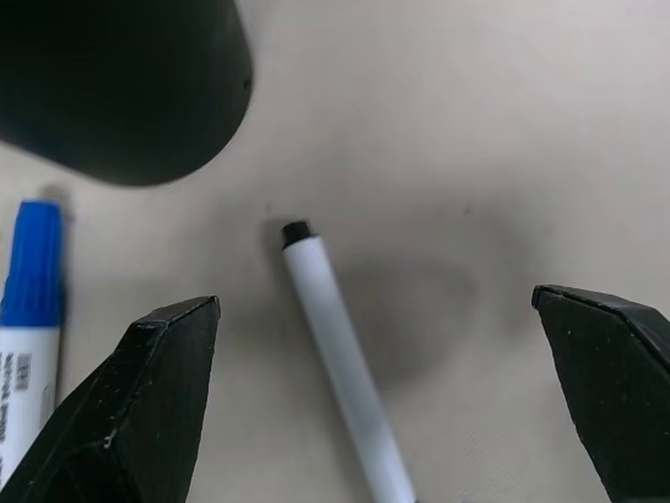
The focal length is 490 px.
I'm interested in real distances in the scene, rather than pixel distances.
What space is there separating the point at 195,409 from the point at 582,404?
7.0 centimetres

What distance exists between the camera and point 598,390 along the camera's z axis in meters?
0.08

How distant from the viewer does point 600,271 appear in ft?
0.38

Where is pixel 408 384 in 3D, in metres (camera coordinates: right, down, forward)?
(0.017, 0.032, 0.115)

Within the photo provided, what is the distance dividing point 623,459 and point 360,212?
7.4cm

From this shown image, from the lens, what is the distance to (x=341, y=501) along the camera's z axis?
0.11 m

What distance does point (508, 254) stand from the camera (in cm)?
11.9

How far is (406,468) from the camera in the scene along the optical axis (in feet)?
0.37

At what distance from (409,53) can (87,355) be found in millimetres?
114

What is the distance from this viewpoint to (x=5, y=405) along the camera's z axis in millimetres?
111

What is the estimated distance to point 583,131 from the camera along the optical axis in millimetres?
123

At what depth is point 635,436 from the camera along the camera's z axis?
73mm

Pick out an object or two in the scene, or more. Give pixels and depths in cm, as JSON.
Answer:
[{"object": "blue-capped marker", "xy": [21, 340], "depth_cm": 11.3}, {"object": "thin marker", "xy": [345, 376], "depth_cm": 10.8}]

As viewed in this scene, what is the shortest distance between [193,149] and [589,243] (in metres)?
0.10

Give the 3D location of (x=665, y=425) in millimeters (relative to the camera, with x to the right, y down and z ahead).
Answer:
(46, 24, 67)
